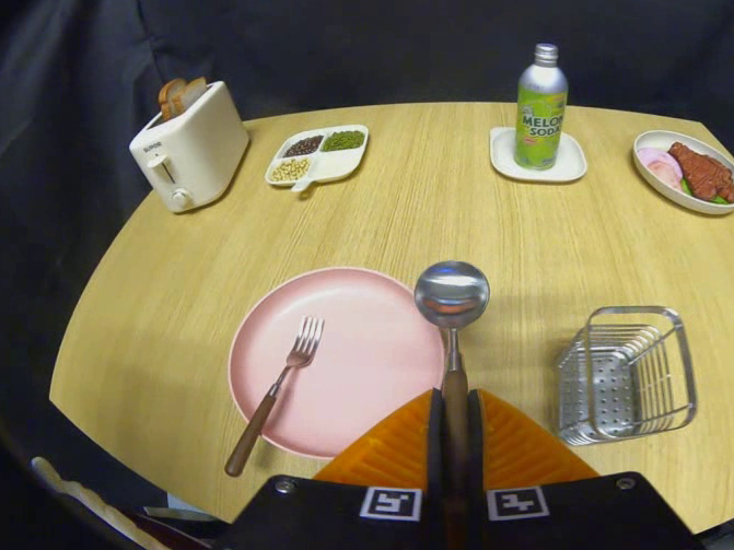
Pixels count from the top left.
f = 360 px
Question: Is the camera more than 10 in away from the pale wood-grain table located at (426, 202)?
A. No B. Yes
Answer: B.

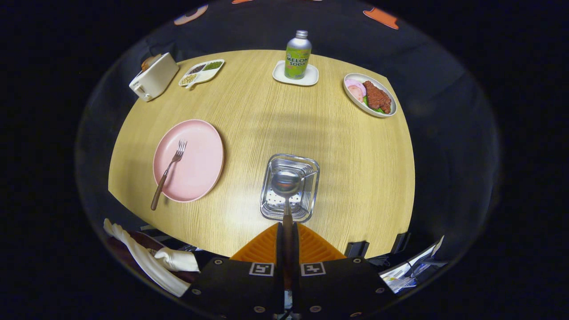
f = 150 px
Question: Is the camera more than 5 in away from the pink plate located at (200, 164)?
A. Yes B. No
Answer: A.

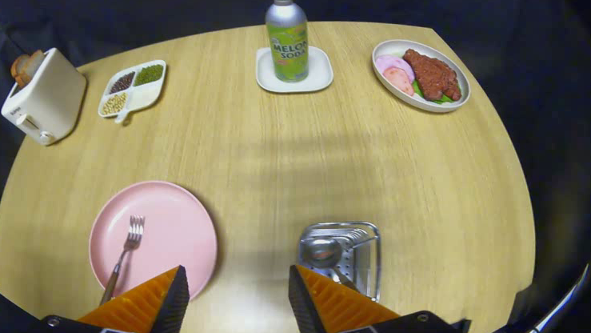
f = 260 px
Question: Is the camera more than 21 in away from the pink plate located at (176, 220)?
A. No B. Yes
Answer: A.

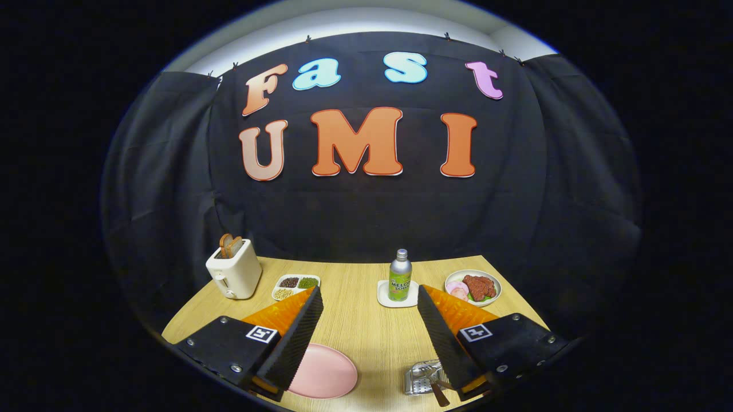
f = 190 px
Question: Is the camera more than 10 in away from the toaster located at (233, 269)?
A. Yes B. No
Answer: A.

